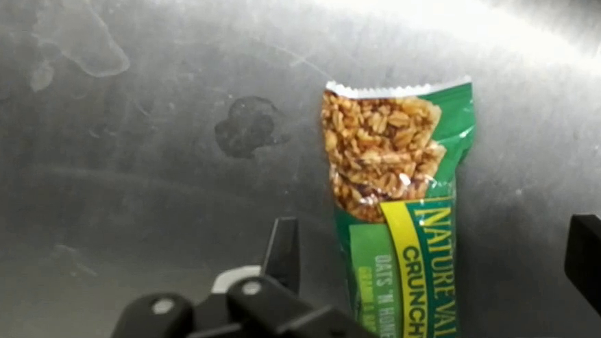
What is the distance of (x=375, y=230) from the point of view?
6.28 inches

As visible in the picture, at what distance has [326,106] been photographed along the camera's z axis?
16.9cm

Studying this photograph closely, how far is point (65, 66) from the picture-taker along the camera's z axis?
18.2cm

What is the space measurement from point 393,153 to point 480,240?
0.167ft

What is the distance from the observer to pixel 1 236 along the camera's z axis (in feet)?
0.638

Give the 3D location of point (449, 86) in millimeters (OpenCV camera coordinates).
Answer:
(48, -26, 157)

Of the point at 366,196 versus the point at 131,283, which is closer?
the point at 366,196

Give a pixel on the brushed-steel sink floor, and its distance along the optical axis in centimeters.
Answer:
(122,191), 18.9 centimeters

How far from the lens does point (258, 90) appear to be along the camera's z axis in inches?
7.03

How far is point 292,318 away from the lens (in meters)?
0.100

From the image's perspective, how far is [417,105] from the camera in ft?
0.513

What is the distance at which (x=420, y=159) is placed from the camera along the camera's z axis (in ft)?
0.535

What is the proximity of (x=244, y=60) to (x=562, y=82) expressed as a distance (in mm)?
111

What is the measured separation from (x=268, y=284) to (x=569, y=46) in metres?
0.132

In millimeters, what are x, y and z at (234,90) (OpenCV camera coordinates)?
(-23, -28, 179)

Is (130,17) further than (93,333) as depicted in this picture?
No

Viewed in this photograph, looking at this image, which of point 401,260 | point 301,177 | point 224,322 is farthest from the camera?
point 301,177

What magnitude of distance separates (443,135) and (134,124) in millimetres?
109
